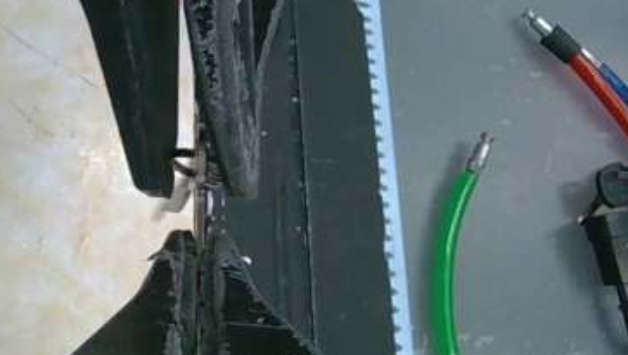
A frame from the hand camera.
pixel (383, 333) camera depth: 45.3 cm
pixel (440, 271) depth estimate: 47.2 cm
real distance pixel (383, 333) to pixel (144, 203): 16.0 cm
